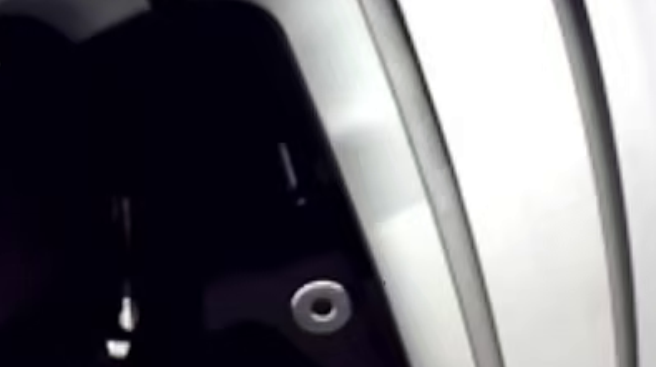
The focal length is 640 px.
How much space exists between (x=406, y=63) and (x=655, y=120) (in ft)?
0.26

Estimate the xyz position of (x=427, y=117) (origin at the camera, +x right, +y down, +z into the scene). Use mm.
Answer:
(28, -18, 174)

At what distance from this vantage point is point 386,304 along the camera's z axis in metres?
0.18

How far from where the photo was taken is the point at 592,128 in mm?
179

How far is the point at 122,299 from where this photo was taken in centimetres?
16.9

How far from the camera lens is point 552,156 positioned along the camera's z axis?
17.5 cm

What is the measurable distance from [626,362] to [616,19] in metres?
0.13

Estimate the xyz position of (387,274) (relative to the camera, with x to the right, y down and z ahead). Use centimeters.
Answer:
(1.8, 2.7, 18.6)

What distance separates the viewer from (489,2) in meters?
0.16

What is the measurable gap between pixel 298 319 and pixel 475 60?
0.09 meters

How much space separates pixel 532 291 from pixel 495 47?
0.252 ft

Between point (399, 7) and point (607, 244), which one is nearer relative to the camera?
point (399, 7)

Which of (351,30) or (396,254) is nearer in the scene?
(351,30)

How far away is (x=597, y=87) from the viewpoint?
17.3cm

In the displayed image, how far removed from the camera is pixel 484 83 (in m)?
0.17

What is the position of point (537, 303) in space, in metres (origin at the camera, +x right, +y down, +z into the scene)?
(0.067, 0.037, 0.192)

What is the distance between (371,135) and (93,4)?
8.1 centimetres

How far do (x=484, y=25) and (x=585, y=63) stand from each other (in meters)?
0.04

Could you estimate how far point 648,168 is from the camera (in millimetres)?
177

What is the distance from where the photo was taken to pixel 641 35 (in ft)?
0.53
